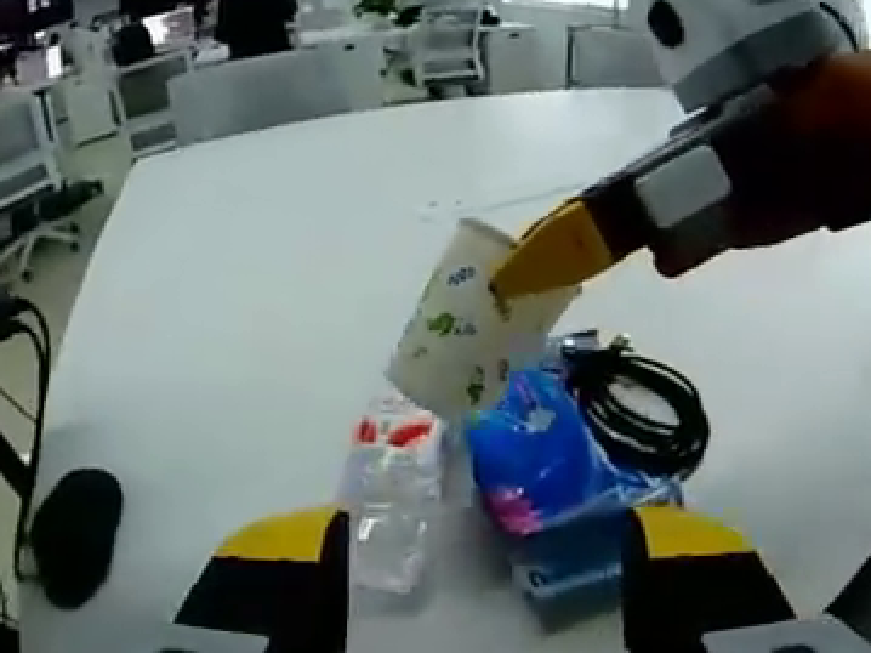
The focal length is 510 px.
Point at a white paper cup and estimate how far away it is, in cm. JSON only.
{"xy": [454, 338], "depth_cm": 21.1}
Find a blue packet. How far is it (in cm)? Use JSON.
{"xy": [544, 462], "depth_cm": 28.7}
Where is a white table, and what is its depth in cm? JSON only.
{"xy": [277, 234], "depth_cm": 58.7}
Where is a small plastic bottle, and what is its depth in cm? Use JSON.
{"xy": [396, 486], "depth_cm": 25.3}
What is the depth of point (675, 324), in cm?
44.5
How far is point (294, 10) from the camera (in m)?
2.338
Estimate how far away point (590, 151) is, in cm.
85.8
